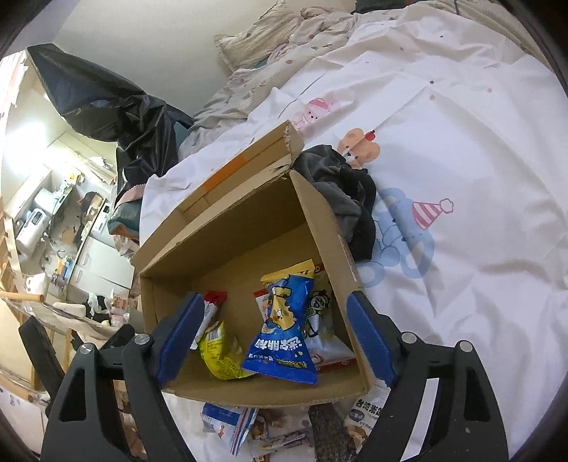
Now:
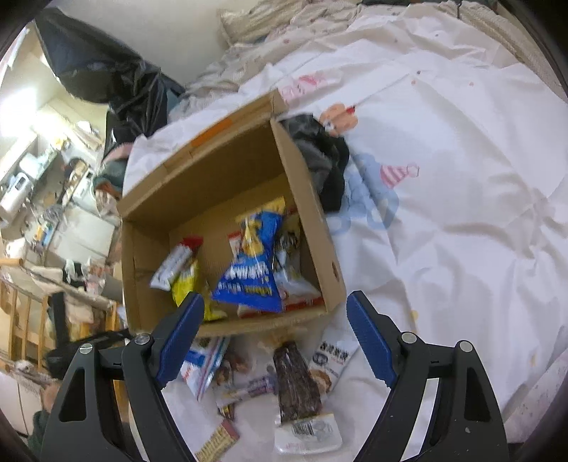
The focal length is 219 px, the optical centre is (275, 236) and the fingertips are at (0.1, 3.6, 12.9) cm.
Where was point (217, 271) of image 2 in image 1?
[245, 328]
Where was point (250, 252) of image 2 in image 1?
[281, 324]
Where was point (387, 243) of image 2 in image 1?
[423, 293]
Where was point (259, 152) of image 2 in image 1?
[280, 202]
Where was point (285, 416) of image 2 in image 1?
out of view
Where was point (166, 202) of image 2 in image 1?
[184, 259]
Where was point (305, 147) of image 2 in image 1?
[328, 189]
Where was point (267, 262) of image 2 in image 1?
[299, 334]
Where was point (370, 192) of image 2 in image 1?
[402, 234]
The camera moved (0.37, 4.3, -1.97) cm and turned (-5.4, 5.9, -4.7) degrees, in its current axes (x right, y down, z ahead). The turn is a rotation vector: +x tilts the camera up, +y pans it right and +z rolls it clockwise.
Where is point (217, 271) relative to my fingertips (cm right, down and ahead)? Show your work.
In image 1: (245, 328)
Lens distortion: too large to triangulate
Depth ~ 30.1 cm
Right of the camera ~ -8.2 cm
Down from the camera ~ 5.0 cm
Offset = (right, down, depth) - fingertips = (-8.2, 5.0, 30.1) - (0.1, 3.6, 12.9) = (-8.3, 1.4, 17.2) cm
If I closed now, would that point be between the fingertips? no
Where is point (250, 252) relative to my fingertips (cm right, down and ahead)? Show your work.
In image 1: (281, 324)
Lens distortion: too large to triangulate
Depth ~ 20.1 cm
Right of the camera = (x - centre x) * depth / focal length = (250 - 275) * 20.1 / 219 = -2.3 cm
Down from the camera = (y - centre y) * depth / focal length = (252 - 236) * 20.1 / 219 = 1.5 cm
Offset = (right, down, depth) - fingertips = (-2.3, 1.5, 20.1) - (0.1, 3.6, 12.9) = (-2.4, -2.1, 7.2) cm
If I closed now, would that point be between the fingertips? no
